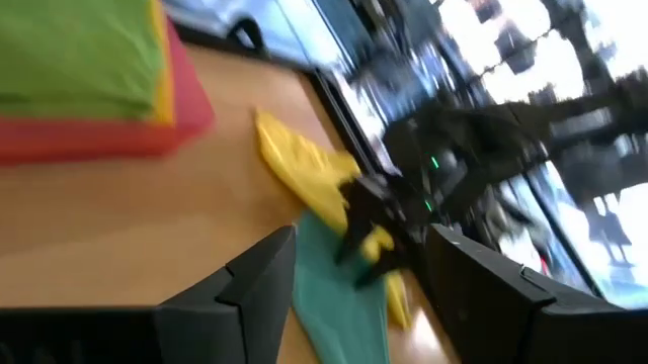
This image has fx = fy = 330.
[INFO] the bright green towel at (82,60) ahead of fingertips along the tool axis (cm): 16.8
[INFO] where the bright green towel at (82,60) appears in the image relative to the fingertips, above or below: above
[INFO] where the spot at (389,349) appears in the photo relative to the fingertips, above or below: below
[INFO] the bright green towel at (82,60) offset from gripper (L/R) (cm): left: 19.8
